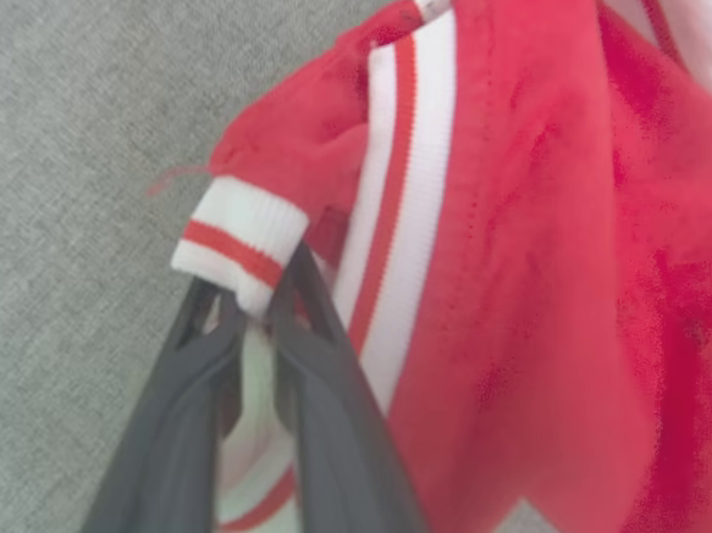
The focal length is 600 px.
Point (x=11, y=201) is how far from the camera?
14.9 cm
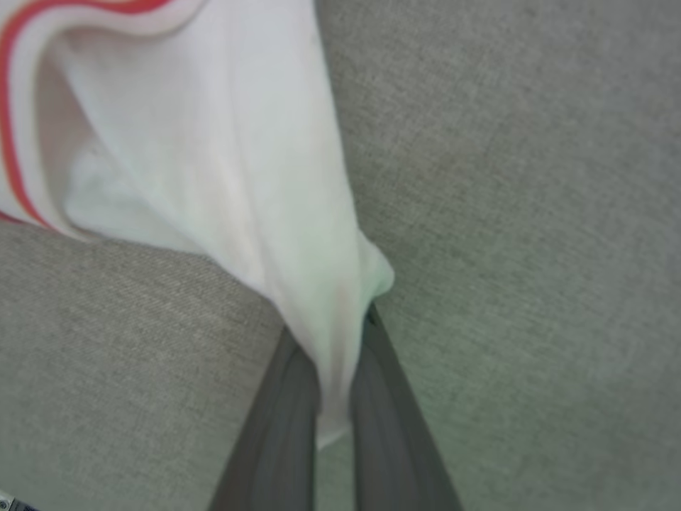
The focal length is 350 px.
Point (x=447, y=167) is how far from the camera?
9.5 cm
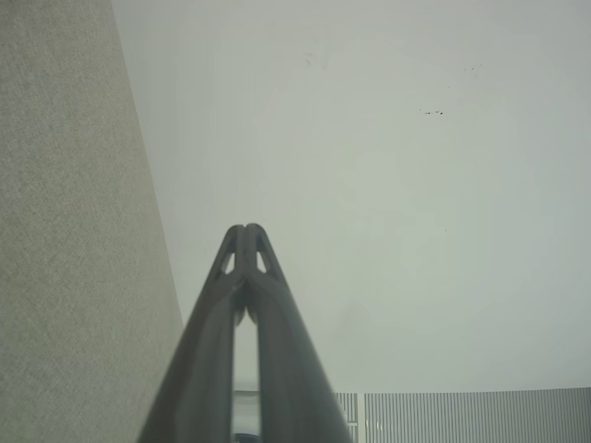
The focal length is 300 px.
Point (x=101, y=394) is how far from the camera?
24.7 cm
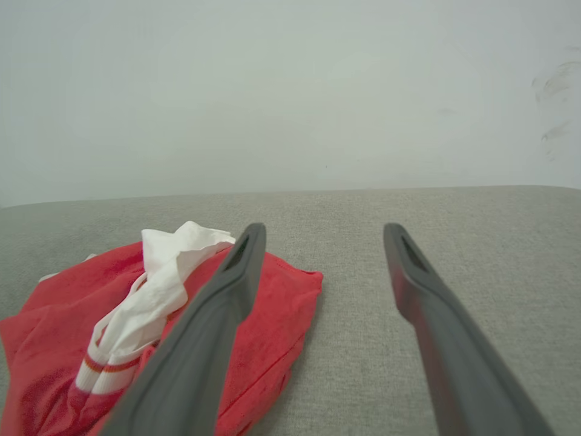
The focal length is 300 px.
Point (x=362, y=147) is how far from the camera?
59.6 cm
